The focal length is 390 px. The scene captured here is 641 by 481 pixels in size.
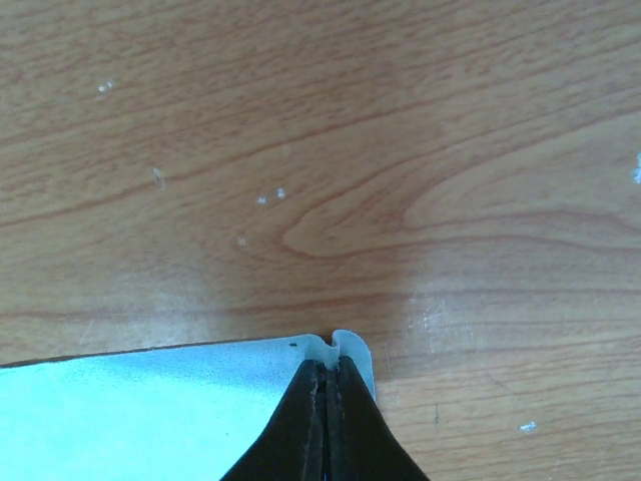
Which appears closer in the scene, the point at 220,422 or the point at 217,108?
the point at 217,108

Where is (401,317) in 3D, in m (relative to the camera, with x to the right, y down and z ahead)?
(0.019, 0.018, 0.092)

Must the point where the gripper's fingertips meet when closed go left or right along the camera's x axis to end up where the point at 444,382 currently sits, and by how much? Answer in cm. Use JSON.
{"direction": "right", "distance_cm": 3.0}

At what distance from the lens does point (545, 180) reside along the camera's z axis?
8.2cm

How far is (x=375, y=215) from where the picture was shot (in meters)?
0.084

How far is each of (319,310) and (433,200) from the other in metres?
0.035

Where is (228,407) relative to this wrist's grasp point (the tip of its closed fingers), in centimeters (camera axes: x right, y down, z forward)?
(-2.4, 1.0, 0.2)

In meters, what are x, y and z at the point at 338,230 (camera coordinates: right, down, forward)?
(0.004, -0.002, 0.085)

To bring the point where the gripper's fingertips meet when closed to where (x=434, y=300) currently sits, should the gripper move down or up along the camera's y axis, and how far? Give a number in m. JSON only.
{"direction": "up", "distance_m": 0.018}

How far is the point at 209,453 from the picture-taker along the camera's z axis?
10.3 cm

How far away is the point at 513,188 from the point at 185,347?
82 mm

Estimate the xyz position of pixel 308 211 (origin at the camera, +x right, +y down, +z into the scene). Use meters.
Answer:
(-0.002, -0.006, 0.084)

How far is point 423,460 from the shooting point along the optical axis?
0.106 m

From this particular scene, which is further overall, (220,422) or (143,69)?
(220,422)

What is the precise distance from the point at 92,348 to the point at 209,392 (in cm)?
3.0

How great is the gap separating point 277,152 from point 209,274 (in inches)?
1.22

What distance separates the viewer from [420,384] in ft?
0.321

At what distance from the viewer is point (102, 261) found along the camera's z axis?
86 mm

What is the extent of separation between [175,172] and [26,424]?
7.8cm

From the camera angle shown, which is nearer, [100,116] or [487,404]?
[100,116]

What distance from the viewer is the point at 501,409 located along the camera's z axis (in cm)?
10.1

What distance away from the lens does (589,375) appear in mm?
98

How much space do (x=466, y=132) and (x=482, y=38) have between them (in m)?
0.017

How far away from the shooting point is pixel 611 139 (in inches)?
3.14

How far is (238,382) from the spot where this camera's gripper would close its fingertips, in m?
0.022
